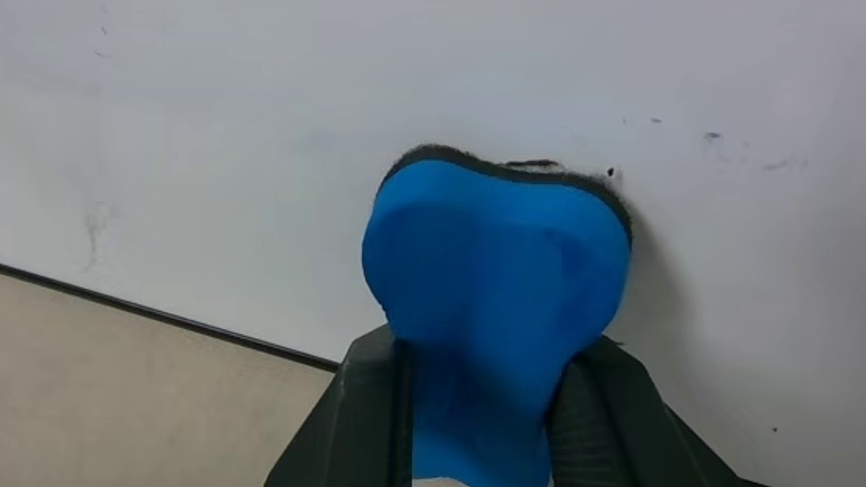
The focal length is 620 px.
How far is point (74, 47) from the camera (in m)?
0.096
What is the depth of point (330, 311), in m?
0.121
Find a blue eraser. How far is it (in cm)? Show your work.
Position in the image: (500, 278)
Edges: (369, 286), (580, 351)
Size in the image = √((580 − 369)² + (351 − 286)²) = 221 px
Real size ≈ 2.9 cm
Depth = focal length × real size ÷ size in the image = 620 × 2.9 ÷ 221 = 8.1 cm
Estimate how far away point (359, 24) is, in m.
0.077
